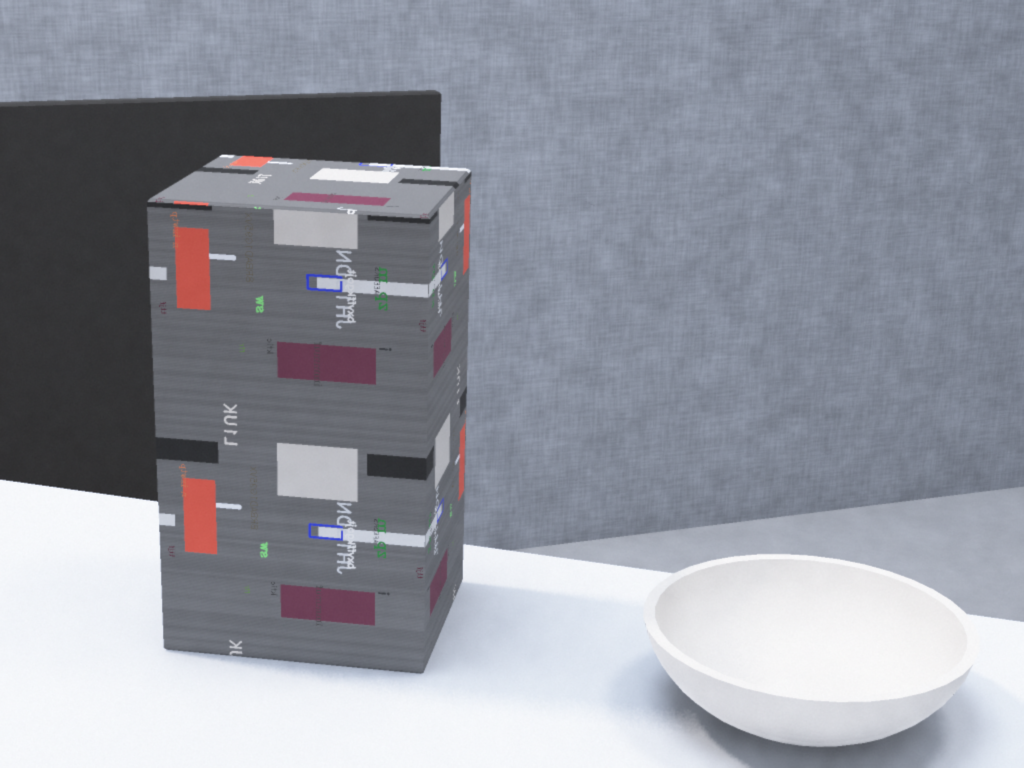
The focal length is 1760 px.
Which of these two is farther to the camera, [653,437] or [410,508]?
[653,437]

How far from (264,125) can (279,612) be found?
41.9 centimetres

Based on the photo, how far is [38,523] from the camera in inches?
21.80

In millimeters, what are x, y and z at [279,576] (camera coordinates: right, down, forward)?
(-61, 51, 461)

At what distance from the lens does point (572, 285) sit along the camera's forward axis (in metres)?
3.171

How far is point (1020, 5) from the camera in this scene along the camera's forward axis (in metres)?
3.325

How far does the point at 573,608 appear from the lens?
506 millimetres

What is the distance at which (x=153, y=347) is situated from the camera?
447 mm

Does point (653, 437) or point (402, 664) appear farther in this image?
point (653, 437)

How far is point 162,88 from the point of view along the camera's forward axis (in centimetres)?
280.8

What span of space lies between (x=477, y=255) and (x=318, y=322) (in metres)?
2.658

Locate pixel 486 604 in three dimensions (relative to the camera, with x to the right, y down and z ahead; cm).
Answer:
(-0.7, 6.4, 50.7)

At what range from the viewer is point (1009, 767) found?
42.8cm

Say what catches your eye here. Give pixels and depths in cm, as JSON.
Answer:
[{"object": "bowl", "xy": [809, 646], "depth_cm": 47.5}]

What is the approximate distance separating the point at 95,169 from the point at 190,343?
39.7 cm

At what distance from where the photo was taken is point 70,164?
0.811 meters

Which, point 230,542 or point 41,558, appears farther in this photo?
point 41,558

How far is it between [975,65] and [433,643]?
3067 mm
